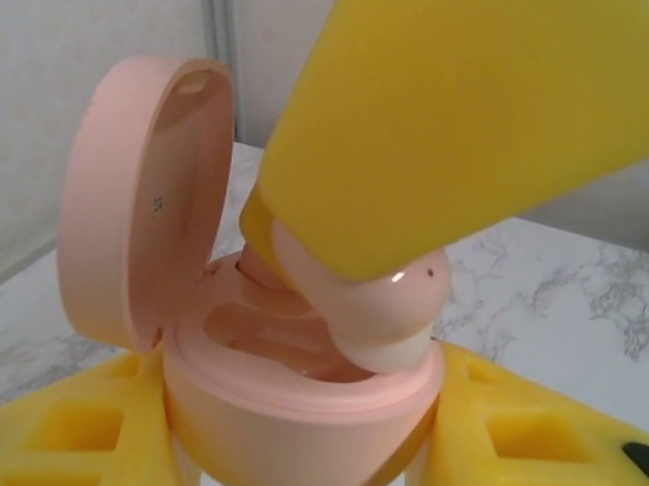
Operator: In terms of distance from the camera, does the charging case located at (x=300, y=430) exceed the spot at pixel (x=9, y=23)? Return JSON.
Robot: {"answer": false}
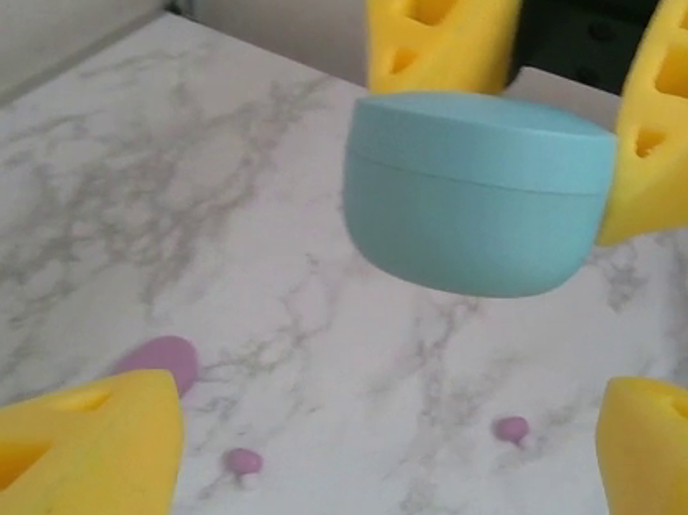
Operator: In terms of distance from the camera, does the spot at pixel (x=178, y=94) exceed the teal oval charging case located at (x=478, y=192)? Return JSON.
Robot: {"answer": true}
